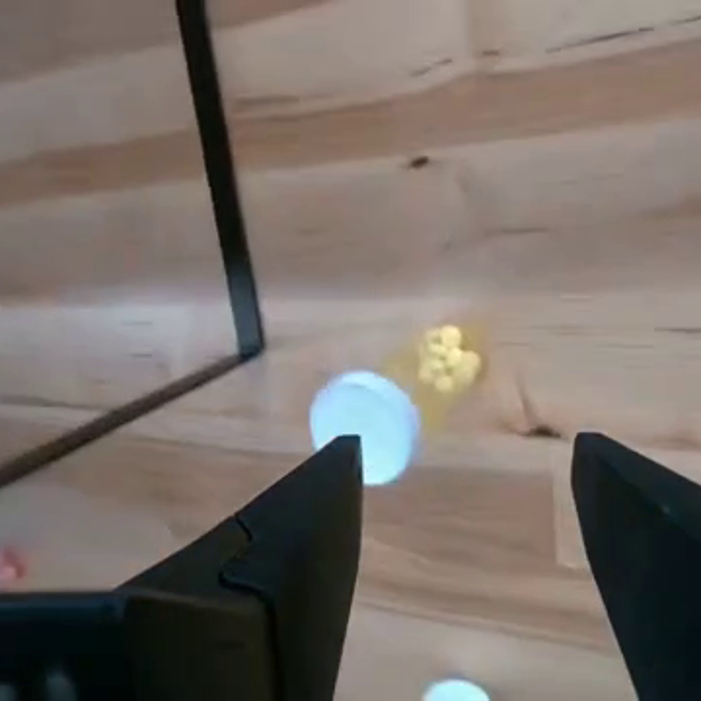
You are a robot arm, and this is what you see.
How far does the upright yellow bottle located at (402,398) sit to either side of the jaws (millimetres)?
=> The sideways correction needed to align the end effector with the upright yellow bottle located at (402,398) is 14 mm left.
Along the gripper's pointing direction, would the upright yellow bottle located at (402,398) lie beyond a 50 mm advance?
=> Nope.
